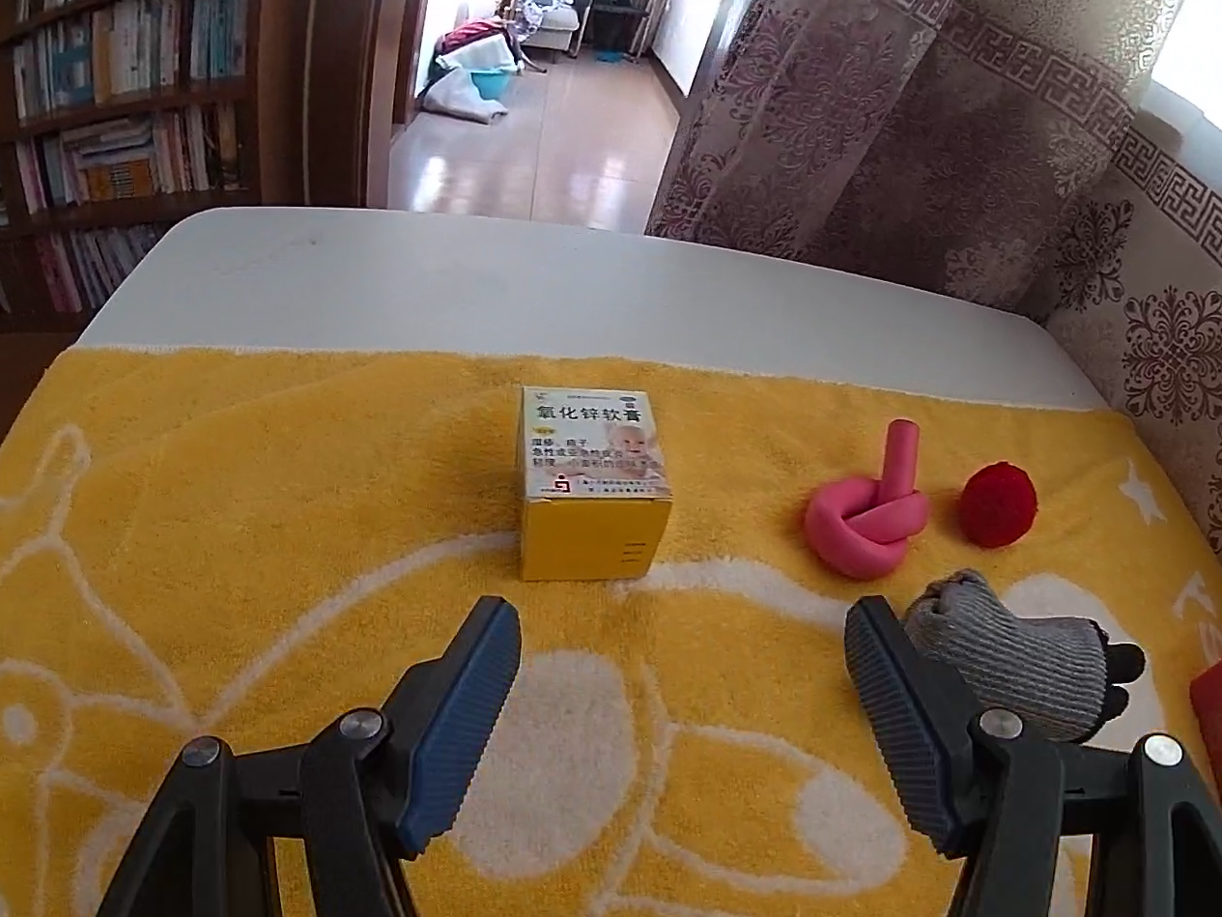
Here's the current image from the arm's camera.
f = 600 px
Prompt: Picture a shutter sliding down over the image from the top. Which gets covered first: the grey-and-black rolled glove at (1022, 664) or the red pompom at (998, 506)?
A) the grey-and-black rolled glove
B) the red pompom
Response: B) the red pompom

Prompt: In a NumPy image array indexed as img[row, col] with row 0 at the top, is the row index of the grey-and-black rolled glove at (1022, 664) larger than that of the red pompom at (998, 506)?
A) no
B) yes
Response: B) yes

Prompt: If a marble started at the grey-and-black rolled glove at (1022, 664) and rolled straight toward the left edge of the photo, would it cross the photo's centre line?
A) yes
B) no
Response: A) yes

